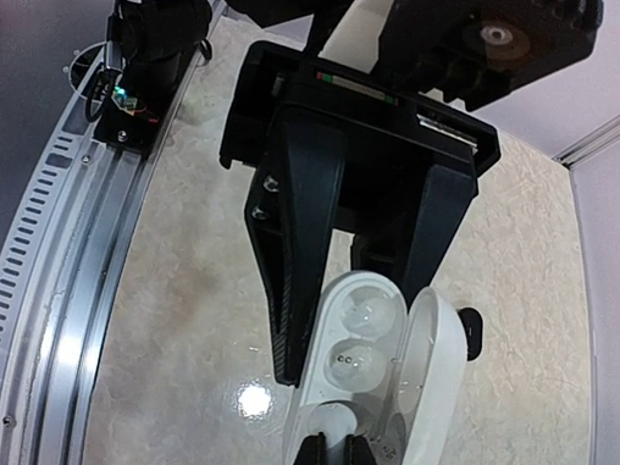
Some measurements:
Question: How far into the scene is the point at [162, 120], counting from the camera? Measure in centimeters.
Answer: 44.7 cm

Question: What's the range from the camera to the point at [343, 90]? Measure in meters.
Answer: 0.131 m

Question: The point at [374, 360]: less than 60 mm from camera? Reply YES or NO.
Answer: NO

